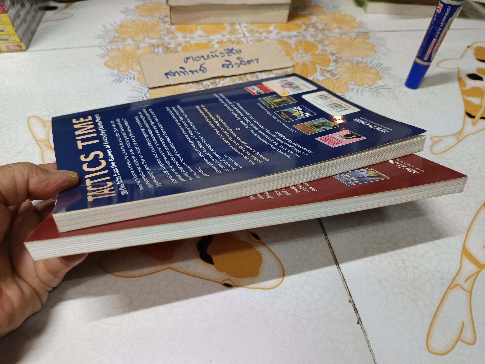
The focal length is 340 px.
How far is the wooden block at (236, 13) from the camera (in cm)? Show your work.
Edge pixels: (170, 12), (289, 12)
Actual size ≈ 18.8 cm
Apparent size = 289 - 170 = 119 px
Distance = focal length * actual size / apparent size = 340 * 18.8 / 119 = 53.7 cm
